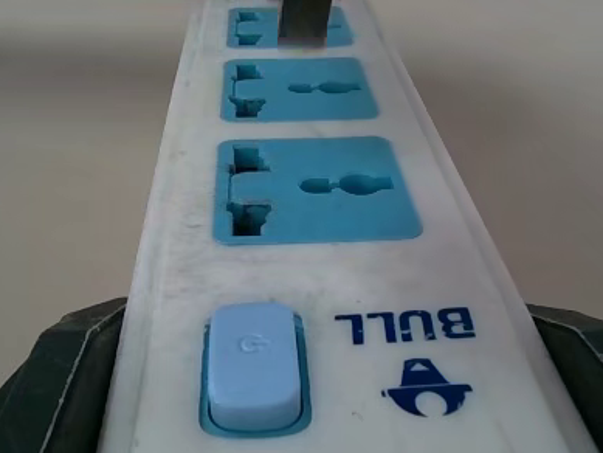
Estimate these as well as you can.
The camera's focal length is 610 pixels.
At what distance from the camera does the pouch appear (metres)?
No pouch in view, so I can't say.
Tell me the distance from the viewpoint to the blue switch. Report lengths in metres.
Depth: 0.070 metres.
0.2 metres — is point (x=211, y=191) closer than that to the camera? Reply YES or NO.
YES.
